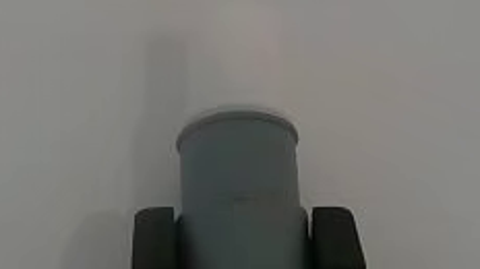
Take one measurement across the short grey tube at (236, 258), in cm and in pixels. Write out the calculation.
True size ~ 2.3 cm
Endpoints: (184, 261), (304, 255)
Size in the image = sqrt((304 - 184)**2 + (261 - 255)**2) = 120 px
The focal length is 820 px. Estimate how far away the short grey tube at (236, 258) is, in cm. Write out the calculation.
Distance from the camera = focal length * true size / size in the image = 820 * 2.3 / 120 = 15.7 cm
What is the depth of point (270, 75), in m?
0.206
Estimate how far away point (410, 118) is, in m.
0.197
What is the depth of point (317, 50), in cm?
20.7
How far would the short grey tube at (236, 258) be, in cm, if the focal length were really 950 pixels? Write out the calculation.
Distance from the camera = focal length * true size / size in the image = 950 * 2.3 / 120 = 18.2 cm
